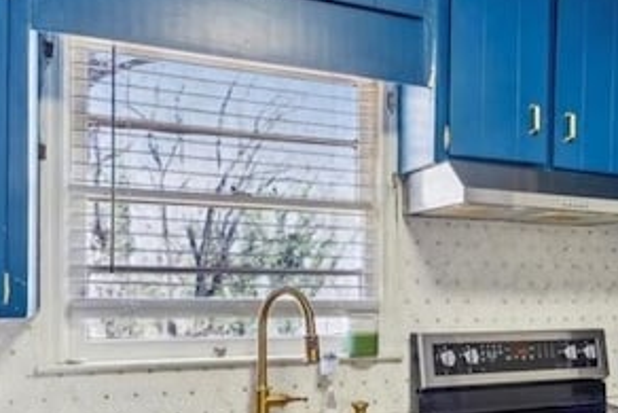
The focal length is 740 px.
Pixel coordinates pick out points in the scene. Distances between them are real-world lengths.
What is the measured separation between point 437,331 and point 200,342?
74cm

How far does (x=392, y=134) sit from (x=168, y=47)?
0.76m

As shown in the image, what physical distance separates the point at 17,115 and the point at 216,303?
73cm

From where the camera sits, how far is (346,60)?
2.13 meters

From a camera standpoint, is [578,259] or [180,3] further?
[578,259]

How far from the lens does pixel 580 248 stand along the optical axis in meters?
2.60

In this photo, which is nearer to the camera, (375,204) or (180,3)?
(180,3)

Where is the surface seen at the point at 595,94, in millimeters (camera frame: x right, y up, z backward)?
(946, 376, -2380)

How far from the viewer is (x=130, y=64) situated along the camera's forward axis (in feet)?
7.45

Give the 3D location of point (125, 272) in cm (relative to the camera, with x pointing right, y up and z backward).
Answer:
(-50, -19, -220)

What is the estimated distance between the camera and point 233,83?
2.36 metres

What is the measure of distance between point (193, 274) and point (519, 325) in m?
1.10

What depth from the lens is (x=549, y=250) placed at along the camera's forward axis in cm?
256

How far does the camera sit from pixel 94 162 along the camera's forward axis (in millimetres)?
2221

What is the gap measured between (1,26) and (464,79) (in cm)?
119

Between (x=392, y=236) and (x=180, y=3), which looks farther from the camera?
(x=392, y=236)

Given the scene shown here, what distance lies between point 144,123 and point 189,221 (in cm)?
30

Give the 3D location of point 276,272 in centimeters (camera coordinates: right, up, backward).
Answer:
(-9, -20, -231)

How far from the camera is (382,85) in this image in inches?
96.7

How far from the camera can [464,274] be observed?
245cm

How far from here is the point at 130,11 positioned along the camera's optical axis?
1.99m
